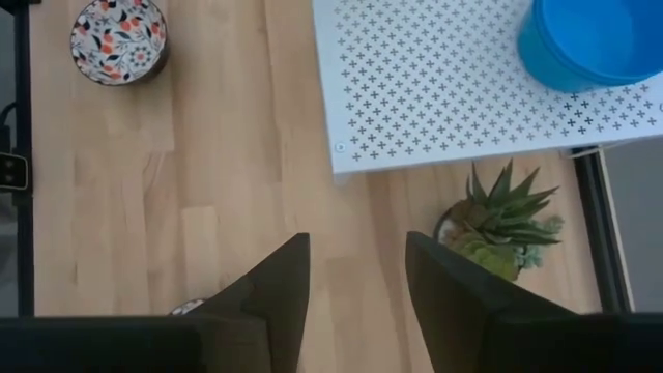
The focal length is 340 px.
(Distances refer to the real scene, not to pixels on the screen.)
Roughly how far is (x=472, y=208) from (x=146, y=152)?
0.414m

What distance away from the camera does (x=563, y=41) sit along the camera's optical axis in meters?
0.300

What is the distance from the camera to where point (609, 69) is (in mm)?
291

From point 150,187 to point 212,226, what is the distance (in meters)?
0.100

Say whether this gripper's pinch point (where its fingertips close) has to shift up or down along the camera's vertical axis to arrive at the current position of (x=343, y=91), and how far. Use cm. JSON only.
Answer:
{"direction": "up", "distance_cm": 10.9}

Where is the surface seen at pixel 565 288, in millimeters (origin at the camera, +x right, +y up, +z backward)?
(302, -127, -423)

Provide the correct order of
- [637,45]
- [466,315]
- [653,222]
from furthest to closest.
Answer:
[653,222] > [637,45] > [466,315]

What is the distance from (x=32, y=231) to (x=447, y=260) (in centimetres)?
55.6

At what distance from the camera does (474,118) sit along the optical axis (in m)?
0.311

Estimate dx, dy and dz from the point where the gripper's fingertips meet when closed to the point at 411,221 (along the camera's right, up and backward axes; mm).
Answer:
(98, -24, -326)

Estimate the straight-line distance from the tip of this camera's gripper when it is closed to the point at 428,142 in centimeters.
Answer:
22.3

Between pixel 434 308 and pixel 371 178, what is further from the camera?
pixel 371 178

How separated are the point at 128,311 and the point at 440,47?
18.95 inches

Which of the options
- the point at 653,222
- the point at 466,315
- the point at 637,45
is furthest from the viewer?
the point at 653,222

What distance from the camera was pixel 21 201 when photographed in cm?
44.5

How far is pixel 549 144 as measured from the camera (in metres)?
0.306

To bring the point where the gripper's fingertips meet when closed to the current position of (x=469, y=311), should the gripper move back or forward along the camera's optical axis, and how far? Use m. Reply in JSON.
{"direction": "back", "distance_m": 0.042}

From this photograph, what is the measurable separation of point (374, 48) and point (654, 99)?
0.264 m

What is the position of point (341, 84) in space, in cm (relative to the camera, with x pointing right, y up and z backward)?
(1.2, 9.8, -31.5)

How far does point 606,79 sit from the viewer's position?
0.260 m

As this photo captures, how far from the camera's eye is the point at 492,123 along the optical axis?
31.0cm

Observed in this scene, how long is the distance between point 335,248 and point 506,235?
0.651 ft

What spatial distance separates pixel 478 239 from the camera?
0.350 m

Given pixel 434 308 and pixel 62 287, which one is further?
pixel 62 287

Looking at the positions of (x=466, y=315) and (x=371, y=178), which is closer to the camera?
(x=466, y=315)

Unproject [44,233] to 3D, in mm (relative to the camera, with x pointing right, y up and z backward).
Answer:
(-377, -60, -441)

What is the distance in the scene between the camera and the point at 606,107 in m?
0.310
